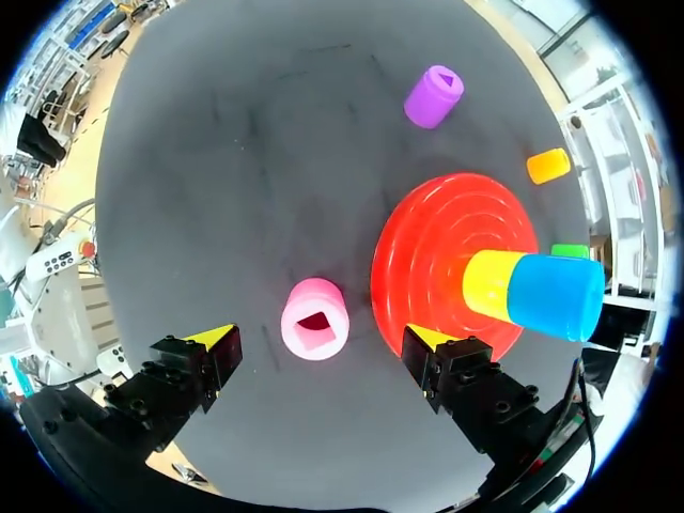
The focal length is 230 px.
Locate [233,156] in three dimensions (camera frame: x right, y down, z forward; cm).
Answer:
(-7.6, -7.4, 15.8)

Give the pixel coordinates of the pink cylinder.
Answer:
(315,319)

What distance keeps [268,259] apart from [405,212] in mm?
100

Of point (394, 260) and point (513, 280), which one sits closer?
point (513, 280)

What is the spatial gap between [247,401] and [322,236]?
161 millimetres

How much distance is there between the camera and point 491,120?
16.4cm

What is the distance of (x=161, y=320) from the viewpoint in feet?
0.516

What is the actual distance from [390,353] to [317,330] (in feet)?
0.268

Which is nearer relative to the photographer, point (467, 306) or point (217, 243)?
point (467, 306)

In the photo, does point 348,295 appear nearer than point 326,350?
No

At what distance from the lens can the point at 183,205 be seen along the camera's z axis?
157 mm

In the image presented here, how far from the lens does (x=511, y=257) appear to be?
0.339 ft

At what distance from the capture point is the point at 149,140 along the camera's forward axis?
0.155m

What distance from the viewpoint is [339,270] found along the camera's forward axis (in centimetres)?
16.0

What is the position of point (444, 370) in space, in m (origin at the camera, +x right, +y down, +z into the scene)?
(0.040, 0.042, 0.064)

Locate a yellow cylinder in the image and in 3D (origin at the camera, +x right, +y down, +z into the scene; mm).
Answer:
(488, 282), at (97, 20, 111)

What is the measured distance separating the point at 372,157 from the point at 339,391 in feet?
0.623

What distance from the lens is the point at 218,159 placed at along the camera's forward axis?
0.157m

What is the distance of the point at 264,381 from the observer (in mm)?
160
